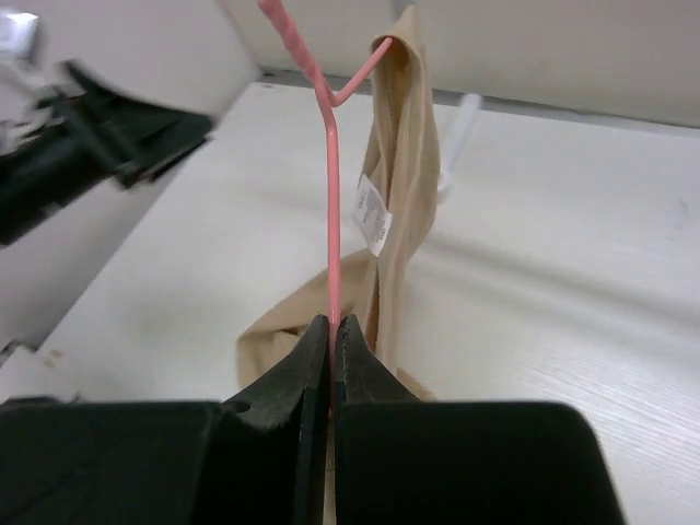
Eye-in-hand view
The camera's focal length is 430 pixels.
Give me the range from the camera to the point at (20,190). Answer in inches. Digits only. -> 12.9
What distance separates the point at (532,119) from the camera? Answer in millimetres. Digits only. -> 671
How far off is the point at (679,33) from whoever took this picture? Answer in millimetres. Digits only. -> 523
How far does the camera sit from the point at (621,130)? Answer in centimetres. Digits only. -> 61.4
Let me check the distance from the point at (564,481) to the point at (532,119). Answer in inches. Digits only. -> 29.0
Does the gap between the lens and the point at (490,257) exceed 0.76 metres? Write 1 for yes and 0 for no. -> 0
